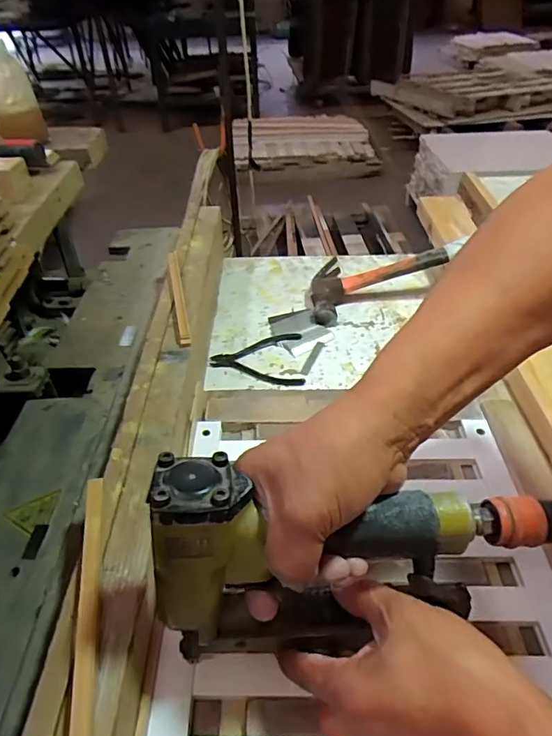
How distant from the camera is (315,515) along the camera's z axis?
0.24 metres

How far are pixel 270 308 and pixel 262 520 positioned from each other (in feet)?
1.52

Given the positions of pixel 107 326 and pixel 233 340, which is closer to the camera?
pixel 107 326

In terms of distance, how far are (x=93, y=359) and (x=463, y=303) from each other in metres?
0.39

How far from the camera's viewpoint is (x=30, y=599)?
0.34m

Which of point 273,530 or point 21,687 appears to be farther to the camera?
point 21,687

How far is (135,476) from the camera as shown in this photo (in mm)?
378

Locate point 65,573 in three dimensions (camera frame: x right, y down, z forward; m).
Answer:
(-0.148, 0.144, 0.353)

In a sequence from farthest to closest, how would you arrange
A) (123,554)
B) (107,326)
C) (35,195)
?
(107,326), (35,195), (123,554)

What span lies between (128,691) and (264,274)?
585 millimetres

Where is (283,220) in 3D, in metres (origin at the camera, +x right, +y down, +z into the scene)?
(0.036, -0.711, 2.405)

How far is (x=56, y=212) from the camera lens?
1.747ft

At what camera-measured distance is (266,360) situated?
24.06 inches

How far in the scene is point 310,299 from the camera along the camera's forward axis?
69.1cm

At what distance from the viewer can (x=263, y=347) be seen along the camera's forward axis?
2.048 ft

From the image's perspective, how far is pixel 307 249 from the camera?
2.18 metres

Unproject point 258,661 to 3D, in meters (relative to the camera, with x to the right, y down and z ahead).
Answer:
(-0.011, 0.188, 0.326)

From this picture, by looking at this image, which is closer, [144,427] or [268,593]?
[268,593]

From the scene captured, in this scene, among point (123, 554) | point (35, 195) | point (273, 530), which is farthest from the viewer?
point (35, 195)

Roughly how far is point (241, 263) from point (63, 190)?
1.009ft

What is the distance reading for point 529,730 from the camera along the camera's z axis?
215 millimetres

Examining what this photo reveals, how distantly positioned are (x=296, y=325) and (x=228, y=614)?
1.343ft

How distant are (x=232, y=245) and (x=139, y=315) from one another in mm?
591
